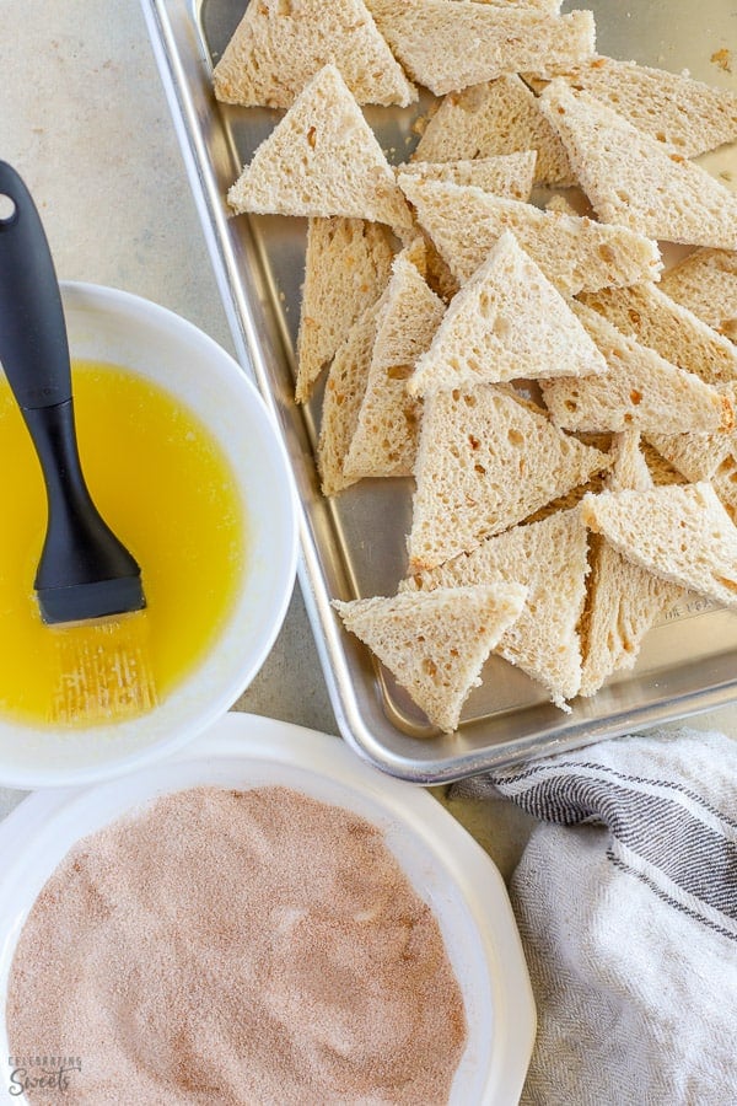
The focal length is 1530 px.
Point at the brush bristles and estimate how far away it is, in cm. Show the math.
Position in the image: (102, 671)
Edge pixels: (73, 725), (136, 613)
Span in pixels = √((136 − 73)² + (725 − 613)²) = 129 px
Real span ≈ 4.5 cm
Distance from the camera = focal length × real span / span in pixels = 1530 × 4.5 / 129 = 53.4 cm
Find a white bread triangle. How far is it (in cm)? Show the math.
Position in the image: (620, 585)
Edge pixels: (593, 693), (635, 430)
Span in pixels = √((635 − 593)² + (693 − 430)²) = 266 px
Real span ≈ 10.6 cm
Distance from the camera = focal length × real span / span in pixels = 1530 × 10.6 / 266 = 61.0 cm
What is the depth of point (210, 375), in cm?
53.0
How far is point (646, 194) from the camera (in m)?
0.612
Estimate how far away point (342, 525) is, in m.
0.617
